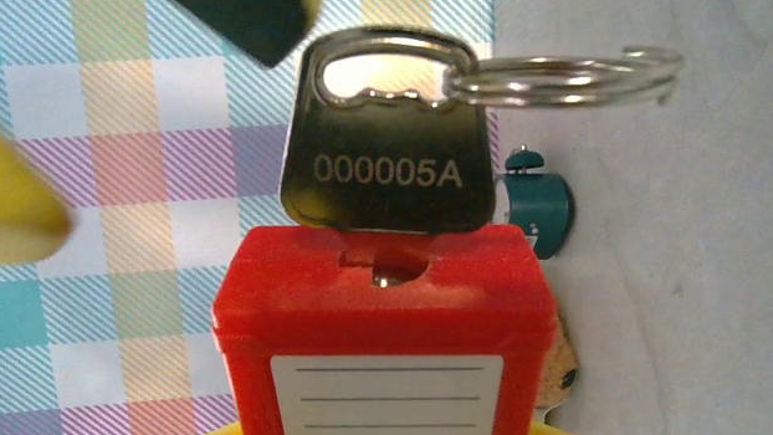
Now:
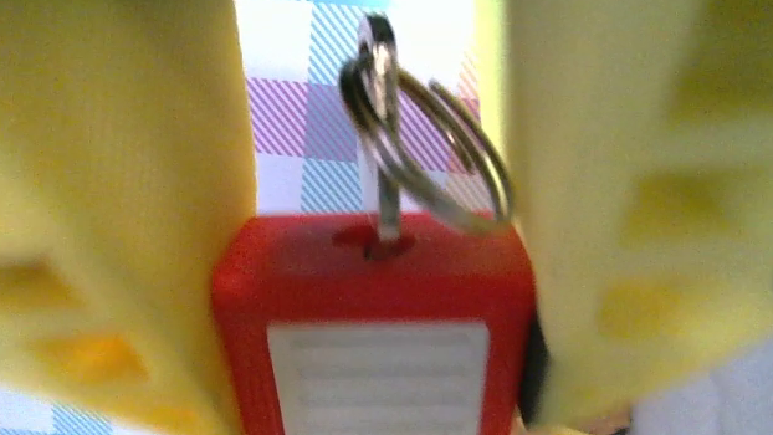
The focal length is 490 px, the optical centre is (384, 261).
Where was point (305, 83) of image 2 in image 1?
[227, 128]
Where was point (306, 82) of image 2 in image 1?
[228, 127]
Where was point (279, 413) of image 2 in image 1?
moved
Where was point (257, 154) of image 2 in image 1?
[192, 201]
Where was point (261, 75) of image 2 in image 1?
[185, 127]
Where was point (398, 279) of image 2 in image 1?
moved
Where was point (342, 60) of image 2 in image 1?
[259, 102]
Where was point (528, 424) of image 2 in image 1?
on the gripper
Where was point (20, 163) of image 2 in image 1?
out of view
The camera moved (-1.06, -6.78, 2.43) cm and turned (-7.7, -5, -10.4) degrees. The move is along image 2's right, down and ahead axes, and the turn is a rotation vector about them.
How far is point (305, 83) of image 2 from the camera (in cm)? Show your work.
In image 1: (227, 128)
Lens distortion: small
Without the rotation = (227, 128) rotated by (7.7, 5, 10.4) degrees = (299, 35)
Shift in y = 35 − 83 = -48 px
Pixels from centre = 35 − 261 = -226 px
Depth = (focal length × move down − pixels from centre × move ahead) / shift = (490 × (-6.78) − (-226) × 2.43) / (-48) = (-3322.2 − (-549.18)) / (-48) = -2773.02 / (-48) = 57.8 cm
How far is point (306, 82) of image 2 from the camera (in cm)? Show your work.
In image 1: (228, 127)
Lens distortion: small
Without the rotation = (228, 127) rotated by (7.7, 5, 10.4) degrees = (300, 34)
Shift in y = 34 − 82 = -48 px
Pixels from centre = 34 − 261 = -227 px
Depth = (focal length × move down − pixels from centre × move ahead) / shift = (490 × (-6.78) − (-227) × 2.43) / (-48) = (-3322.2 − (-551.61)) / (-48) = -2770.59 / (-48) = 57.7 cm
